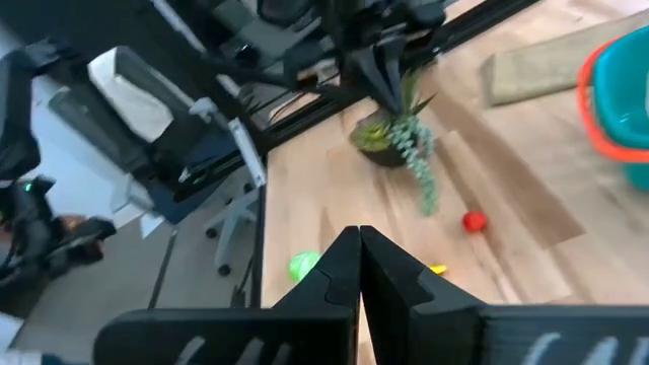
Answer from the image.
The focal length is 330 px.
**How far from the camera would you say the spot at pixel column 411, row 246 is? Answer in centimetres. Return JSON.**
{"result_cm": 42.0}

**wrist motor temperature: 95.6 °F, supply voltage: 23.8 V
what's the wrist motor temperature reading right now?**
95.6 °F

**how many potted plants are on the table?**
just one

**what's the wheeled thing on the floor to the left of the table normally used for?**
sitting on

**From this vantage point, how far off is the spot at pixel column 269, row 80? Answer in centimetres. Return JSON.**
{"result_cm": 66.4}

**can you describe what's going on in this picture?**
a black gripper is reaching over a wooden table that has a potted plant, a small round red object, a round green object, something yellow and some teal and orange containers on it. there's a folded beige cloth near the top right, and other robot arm parts and an office chair in the blurry background.

**Check if the spiky potted plant @ column 400, row 137 is closer to camera than the spot at pixel column 433, row 253. Return JSON.**
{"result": false}

